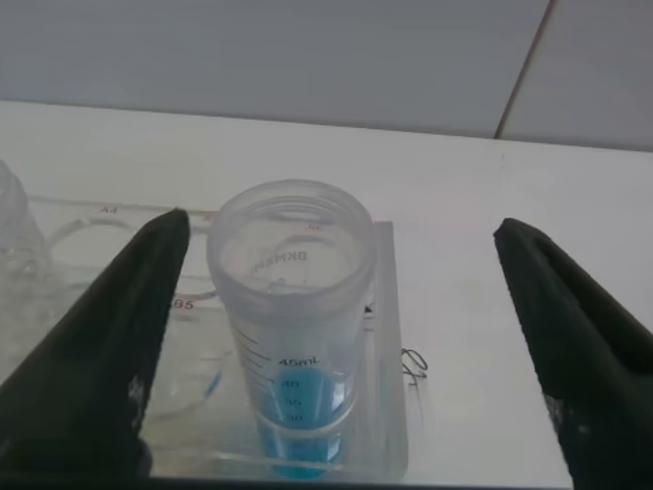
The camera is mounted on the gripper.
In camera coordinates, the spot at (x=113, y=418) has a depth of seven centimetres.
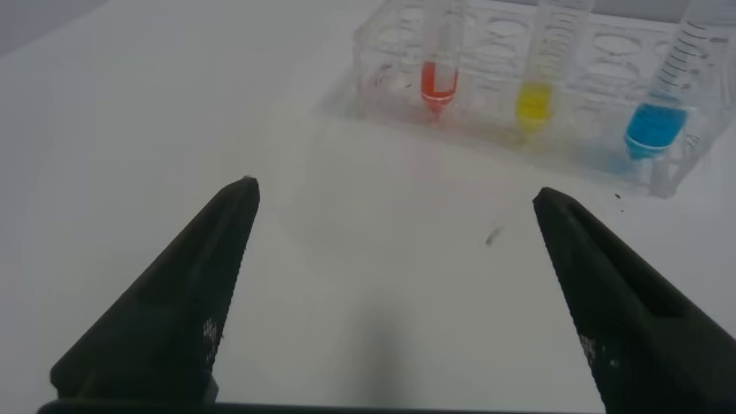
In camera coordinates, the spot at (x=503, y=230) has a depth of twenty-five centimetres.
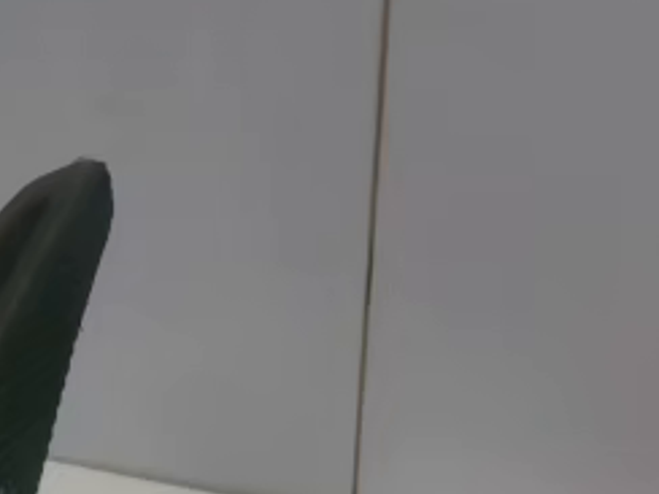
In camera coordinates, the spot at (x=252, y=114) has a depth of forty-nine centimetres.
